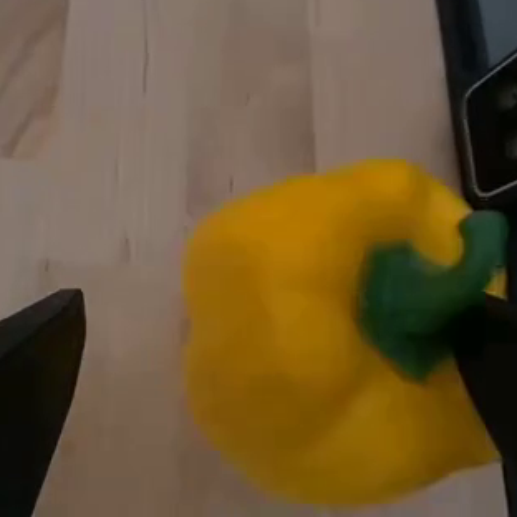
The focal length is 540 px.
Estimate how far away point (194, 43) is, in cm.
20.3
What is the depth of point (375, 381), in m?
0.098
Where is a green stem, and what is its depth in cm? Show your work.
Location: (418, 294)
Edges: (379, 247), (474, 307)
Size in pixels = √((474 - 379)² + (307 - 247)²) = 112 px
Real size ≈ 2.0 cm
Distance = focal length × real size / size in pixels = 540 × 2.0 / 112 = 9.6 cm
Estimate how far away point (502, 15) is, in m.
0.230
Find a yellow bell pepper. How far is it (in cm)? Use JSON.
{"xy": [328, 360], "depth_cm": 9.7}
